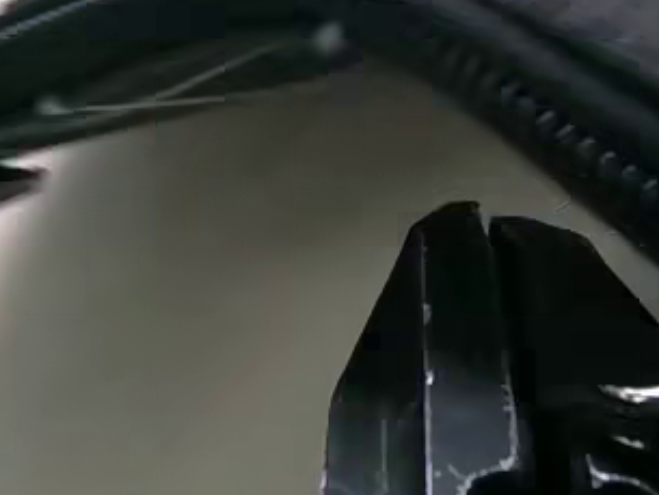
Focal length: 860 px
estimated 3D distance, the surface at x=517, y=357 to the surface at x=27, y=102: 2.7 in
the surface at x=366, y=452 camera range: 2.5 in
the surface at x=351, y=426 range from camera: 2.6 in
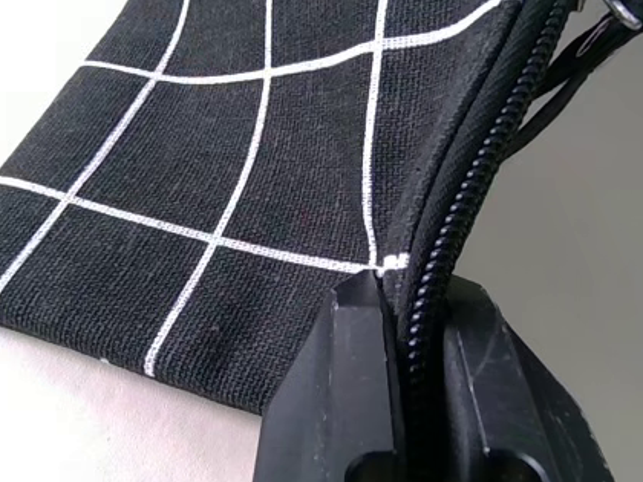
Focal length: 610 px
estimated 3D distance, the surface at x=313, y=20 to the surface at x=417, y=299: 3.3 in
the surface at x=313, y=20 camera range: 5.3 in
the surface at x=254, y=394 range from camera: 4.5 in
